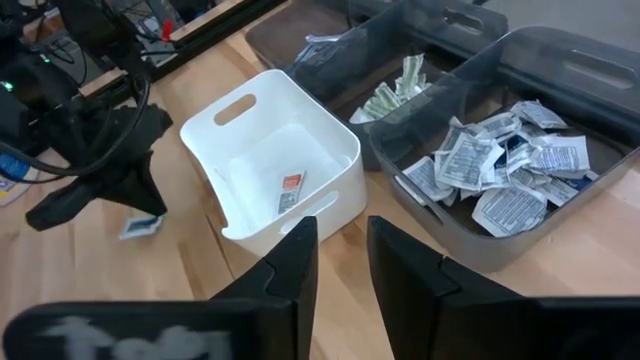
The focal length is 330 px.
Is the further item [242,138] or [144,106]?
[242,138]

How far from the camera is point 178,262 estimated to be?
36.1cm

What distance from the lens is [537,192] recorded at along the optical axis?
259mm

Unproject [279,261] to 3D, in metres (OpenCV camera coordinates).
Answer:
(-0.009, 0.019, 0.073)

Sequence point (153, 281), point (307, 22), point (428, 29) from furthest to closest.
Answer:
point (307, 22) → point (428, 29) → point (153, 281)

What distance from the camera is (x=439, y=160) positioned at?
11.87 inches

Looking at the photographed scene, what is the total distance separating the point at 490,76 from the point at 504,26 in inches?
1.87

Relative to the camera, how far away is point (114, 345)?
0.034m

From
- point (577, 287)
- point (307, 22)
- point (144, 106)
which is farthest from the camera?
point (307, 22)

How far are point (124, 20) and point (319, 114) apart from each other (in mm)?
471

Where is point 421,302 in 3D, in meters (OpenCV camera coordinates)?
(0.021, 0.025, 0.065)

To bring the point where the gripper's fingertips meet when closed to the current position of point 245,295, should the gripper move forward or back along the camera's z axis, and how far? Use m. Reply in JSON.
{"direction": "back", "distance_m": 0.050}

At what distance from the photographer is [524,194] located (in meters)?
0.260

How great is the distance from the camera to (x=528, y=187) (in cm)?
26.4

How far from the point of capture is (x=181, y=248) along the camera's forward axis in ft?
1.218

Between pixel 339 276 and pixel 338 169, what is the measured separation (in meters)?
0.119

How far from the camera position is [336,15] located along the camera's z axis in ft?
1.757

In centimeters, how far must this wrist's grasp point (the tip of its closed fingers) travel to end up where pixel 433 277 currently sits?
4.6

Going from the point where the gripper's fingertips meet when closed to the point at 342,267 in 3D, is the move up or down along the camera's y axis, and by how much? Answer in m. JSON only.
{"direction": "down", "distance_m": 0.064}

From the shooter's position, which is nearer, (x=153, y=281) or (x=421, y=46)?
(x=153, y=281)

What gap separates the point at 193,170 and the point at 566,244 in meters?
0.419

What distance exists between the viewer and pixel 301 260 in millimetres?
74

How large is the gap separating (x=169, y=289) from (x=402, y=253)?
335 millimetres

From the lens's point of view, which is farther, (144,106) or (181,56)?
(181,56)

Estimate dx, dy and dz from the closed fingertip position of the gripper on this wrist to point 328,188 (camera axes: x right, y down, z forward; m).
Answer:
(-0.002, -0.010, 0.152)

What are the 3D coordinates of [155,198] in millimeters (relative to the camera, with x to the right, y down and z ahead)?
(-196, 26, 391)

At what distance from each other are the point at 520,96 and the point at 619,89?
0.287 ft
